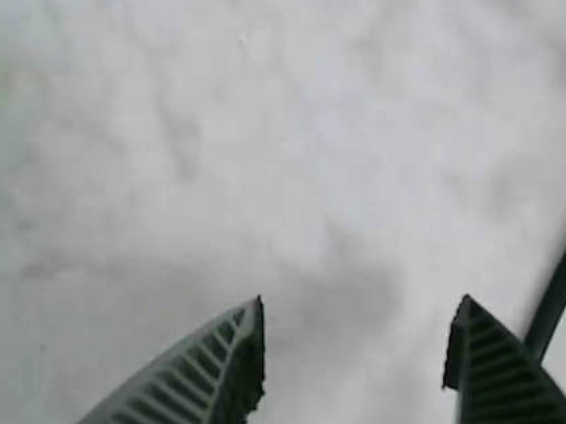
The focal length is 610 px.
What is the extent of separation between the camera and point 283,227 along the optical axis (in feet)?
0.441

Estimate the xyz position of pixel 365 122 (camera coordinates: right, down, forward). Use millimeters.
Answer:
(17, -19, 128)

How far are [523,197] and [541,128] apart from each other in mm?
14

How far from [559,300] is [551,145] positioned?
3.1 centimetres

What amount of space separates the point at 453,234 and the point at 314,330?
0.037 metres

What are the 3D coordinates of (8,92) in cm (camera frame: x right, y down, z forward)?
(-6.3, -2.7, 14.1)

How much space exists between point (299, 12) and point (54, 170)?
66 millimetres

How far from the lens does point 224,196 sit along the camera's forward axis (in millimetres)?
136

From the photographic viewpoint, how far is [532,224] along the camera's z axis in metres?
0.126

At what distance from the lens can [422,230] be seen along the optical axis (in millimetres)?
130

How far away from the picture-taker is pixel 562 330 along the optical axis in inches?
5.06

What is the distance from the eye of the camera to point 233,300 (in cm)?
13.8

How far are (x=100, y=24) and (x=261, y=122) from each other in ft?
0.137

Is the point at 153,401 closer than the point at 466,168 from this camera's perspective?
Yes

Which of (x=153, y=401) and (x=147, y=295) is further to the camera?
(x=147, y=295)

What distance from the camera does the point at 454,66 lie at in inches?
4.88

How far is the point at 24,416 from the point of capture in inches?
5.93

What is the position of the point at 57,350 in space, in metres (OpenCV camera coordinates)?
(-0.053, 0.033, 0.147)

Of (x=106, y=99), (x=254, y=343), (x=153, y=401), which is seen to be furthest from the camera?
(x=106, y=99)

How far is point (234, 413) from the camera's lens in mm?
103

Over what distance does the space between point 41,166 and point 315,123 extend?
0.211 feet

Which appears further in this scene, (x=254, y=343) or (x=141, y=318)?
(x=141, y=318)

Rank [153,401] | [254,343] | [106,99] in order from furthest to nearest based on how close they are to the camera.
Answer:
[106,99] → [254,343] → [153,401]
